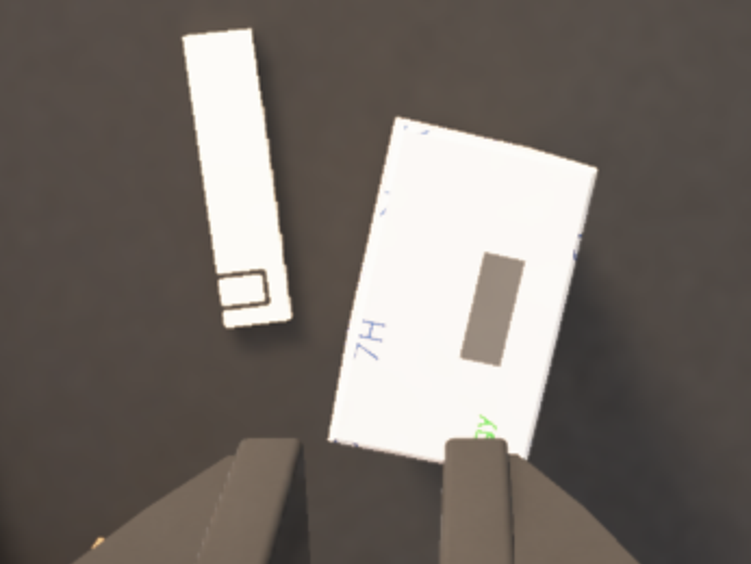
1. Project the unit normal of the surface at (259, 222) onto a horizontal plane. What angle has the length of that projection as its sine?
0 degrees
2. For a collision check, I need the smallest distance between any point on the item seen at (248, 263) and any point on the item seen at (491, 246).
13mm
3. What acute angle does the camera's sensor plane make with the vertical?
81 degrees
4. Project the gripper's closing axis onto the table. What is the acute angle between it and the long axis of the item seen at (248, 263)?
84 degrees
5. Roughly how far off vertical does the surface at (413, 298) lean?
90 degrees
